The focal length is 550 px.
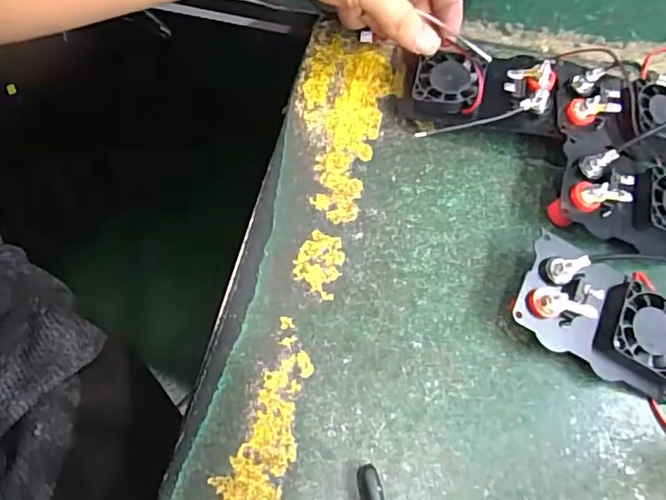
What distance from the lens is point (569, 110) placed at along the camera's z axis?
1.092 feet

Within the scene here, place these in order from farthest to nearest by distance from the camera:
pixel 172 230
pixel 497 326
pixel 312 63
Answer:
pixel 172 230 → pixel 312 63 → pixel 497 326

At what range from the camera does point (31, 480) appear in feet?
0.998

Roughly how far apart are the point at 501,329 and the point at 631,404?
7.1cm

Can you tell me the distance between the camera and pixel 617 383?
0.944ft

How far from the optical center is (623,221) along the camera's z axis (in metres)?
0.310

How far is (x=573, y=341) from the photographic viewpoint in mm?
281

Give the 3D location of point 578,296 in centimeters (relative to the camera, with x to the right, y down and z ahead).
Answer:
(12.3, 2.3, 28.1)

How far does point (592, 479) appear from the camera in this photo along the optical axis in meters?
0.269

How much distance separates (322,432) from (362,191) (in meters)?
0.139

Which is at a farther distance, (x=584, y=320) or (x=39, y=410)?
(x=39, y=410)

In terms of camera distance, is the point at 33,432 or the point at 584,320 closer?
the point at 584,320

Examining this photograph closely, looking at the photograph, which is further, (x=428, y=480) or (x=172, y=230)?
(x=172, y=230)

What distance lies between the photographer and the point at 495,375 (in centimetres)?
28.9

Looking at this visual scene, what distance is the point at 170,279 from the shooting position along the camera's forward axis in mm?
1098

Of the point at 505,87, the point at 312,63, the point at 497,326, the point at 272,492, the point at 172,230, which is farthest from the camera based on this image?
the point at 172,230

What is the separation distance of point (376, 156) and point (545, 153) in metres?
0.103

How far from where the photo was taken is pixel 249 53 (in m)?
1.286

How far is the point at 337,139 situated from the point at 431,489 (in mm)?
203

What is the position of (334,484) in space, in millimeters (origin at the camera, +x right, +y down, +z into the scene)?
(0, 111, 262)

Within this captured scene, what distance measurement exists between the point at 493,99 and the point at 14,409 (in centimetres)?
33.5

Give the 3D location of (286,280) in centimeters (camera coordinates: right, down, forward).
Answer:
(-2.6, 1.7, 30.4)

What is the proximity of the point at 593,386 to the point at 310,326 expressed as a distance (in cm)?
14.8
